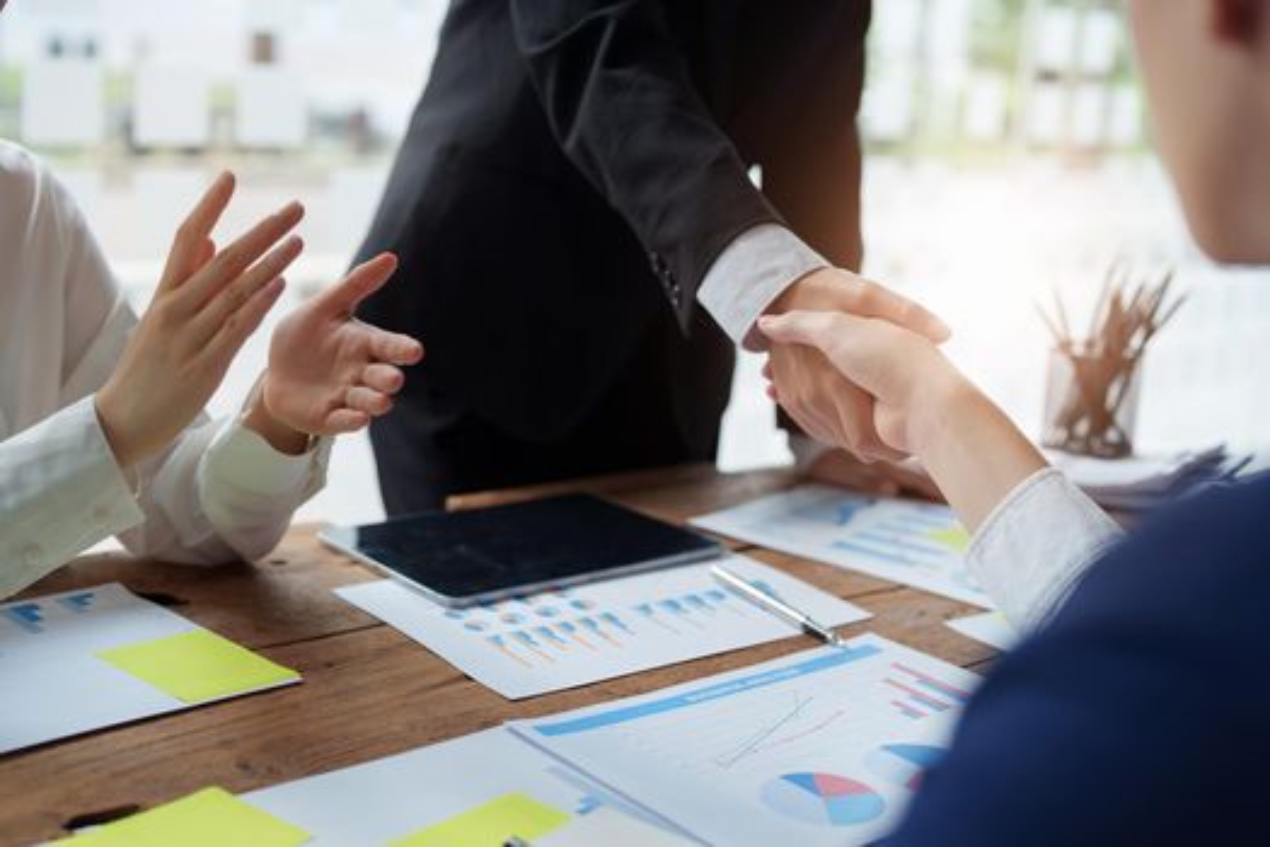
I need the actual distance from the pencil holder at 1092,400 to the silver pen at 777,606, not the on-screen one. (Unit: feet) Roughly is fine. Leave out the unit.
2

Planning a pinch grasp: is the pencil holder at 1092,400 narrower than the 0.2ft finger gap? Reply YES or NO.
NO.

I need the length of the tablet at 518,548. (Unit: feet) Roughly is fine. Leave out the unit.
1

Report the depth value at the tablet at 518,548. (Unit: feet) Roughly is fine. Leave out the unit.
5

Which of the two, the silver pen at 777,606 or the pencil holder at 1092,400, is further from the camera?
pencil holder

